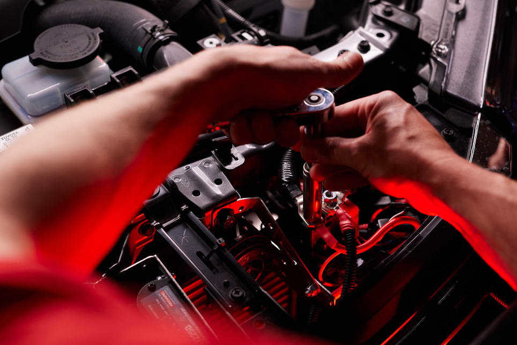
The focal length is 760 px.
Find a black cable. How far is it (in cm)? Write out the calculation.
Location: (349, 264)
Opposite edges: (344, 300), (352, 228)
Apparent size = sqrt((352 - 344)^2 + (300 - 228)^2) = 72 px
Physical size ≈ 6.7 cm
Distance = focal length * physical size / apparent size = 760 * 6.7 / 72 = 70.7 cm
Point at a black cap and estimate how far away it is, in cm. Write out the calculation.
Location: (66, 46)
Opposite edges: (29, 55), (101, 38)
Apparent size = sqrt((101 - 29)^2 + (55 - 38)^2) = 74 px
Physical size ≈ 8.3 cm
Distance = focal length * physical size / apparent size = 760 * 8.3 / 74 = 85.2 cm
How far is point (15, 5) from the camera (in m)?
0.926
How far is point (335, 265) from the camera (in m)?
0.768
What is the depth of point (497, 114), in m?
0.862
